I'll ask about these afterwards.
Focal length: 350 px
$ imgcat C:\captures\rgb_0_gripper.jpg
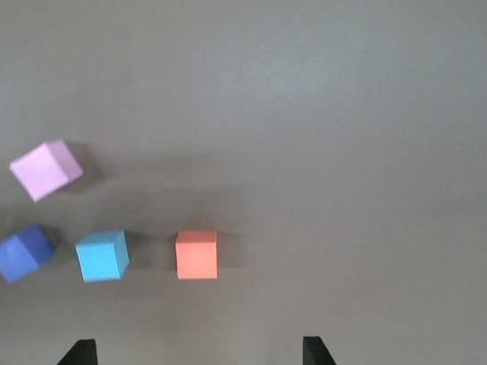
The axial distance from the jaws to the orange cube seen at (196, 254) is 37 cm.
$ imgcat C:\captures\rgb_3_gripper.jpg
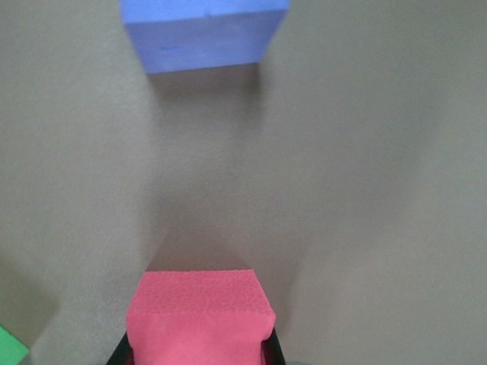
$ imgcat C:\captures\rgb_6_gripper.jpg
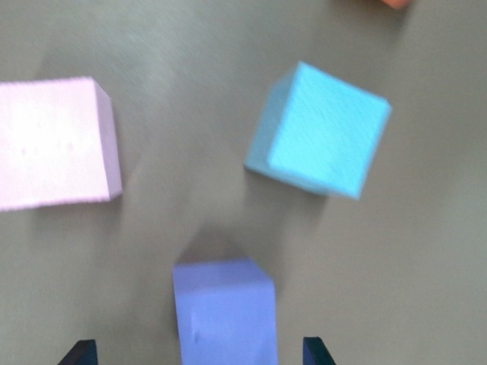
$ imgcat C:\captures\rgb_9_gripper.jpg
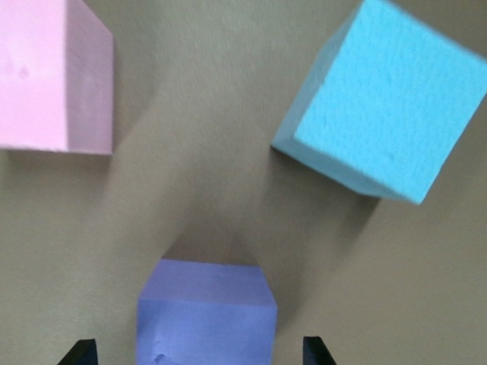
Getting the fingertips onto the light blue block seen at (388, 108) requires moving 7 cm right, 10 cm up and 2 cm back.
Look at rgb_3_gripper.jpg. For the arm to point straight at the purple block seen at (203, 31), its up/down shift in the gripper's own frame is 14 cm up.
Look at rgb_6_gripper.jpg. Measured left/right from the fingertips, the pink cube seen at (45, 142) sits 8 cm left.
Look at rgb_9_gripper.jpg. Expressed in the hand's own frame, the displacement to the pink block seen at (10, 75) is 7 cm left, 12 cm up and 2 cm back.
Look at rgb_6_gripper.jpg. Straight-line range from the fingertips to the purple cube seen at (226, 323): 5 cm.
